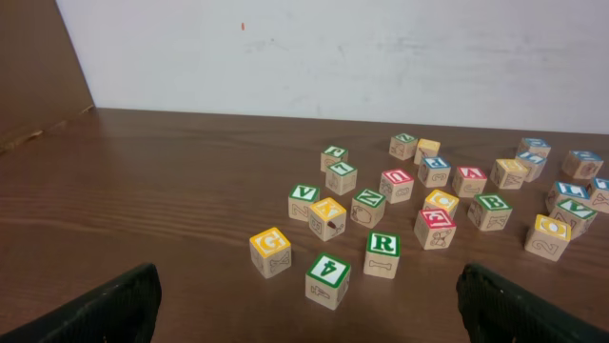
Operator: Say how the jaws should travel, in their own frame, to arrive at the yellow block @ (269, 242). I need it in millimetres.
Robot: 34 mm left; 116 mm down; 162 mm forward
